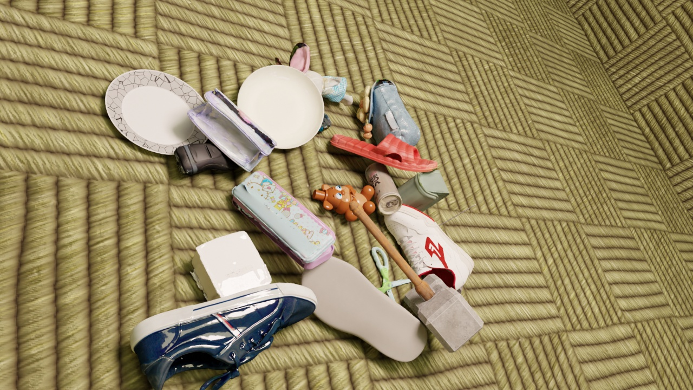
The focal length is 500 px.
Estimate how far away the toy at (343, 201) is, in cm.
104.0
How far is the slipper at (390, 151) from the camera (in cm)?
111.1
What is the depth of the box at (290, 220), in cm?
87.9
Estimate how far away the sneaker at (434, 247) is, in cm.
108.4
